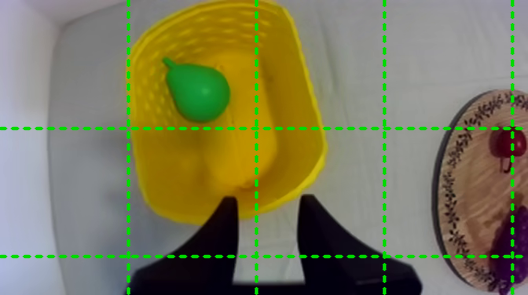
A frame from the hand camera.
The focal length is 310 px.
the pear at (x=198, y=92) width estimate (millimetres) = 74
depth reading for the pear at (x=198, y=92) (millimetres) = 337
